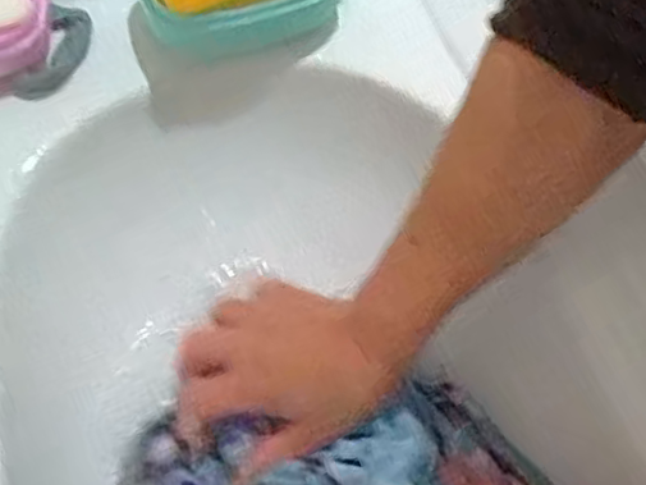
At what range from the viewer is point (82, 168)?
45.9cm

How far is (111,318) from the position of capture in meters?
0.48

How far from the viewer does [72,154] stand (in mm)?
455

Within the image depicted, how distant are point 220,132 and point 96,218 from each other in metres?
0.09

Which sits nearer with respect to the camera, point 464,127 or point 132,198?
point 464,127

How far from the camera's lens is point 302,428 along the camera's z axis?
433 mm

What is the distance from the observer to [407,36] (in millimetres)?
504

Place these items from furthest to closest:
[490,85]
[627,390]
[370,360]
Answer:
[627,390]
[370,360]
[490,85]

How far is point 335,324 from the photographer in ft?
1.43

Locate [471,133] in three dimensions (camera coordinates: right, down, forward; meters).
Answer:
(0.067, -0.049, 0.342)

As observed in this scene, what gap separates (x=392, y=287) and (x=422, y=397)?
0.234ft

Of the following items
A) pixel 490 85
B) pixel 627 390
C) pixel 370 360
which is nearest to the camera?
pixel 490 85

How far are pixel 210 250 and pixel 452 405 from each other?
17.3 centimetres

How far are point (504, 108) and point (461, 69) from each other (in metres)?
0.17

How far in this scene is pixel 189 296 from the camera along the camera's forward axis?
0.49m

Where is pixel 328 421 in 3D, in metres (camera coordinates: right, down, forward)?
(0.004, 0.094, 0.432)

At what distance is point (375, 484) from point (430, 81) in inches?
9.73

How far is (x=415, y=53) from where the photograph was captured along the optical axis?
500mm

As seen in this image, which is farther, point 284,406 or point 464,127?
point 284,406

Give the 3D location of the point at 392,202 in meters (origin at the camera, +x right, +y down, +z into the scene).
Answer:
(0.046, -0.027, 0.505)

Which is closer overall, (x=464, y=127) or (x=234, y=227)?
(x=464, y=127)

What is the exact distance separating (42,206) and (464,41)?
0.28 m

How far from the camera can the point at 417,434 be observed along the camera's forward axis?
1.425ft
